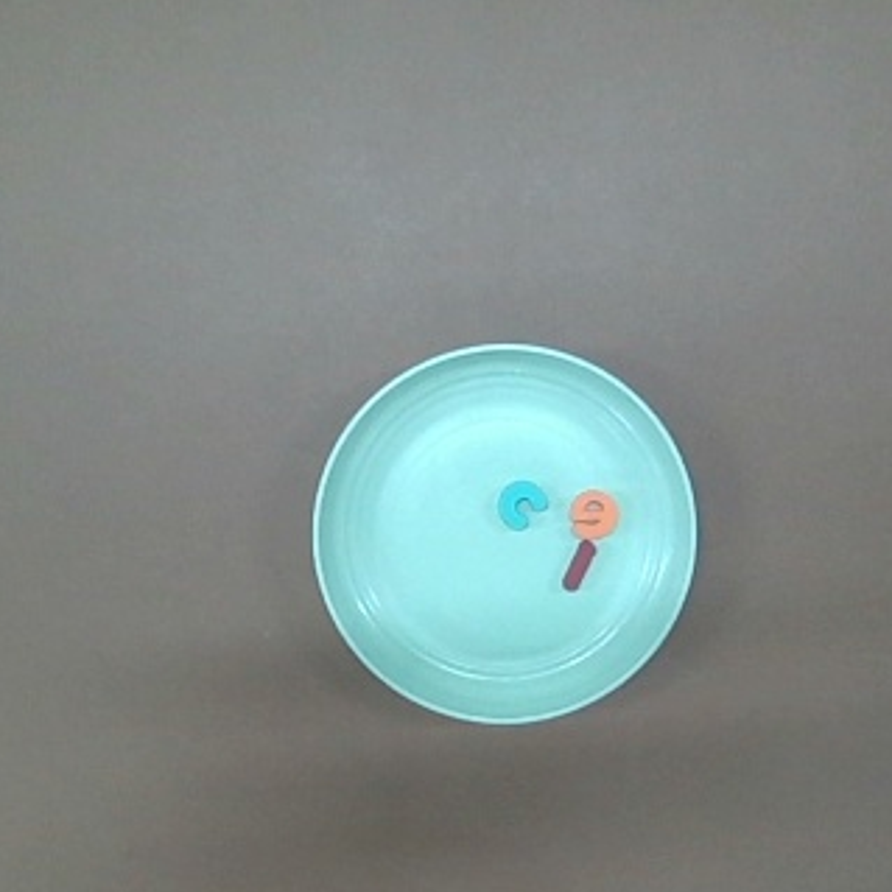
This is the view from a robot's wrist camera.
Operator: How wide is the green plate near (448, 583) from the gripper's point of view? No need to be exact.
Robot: 8 in or so.
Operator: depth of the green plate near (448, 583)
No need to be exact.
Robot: Looks like 23 in.
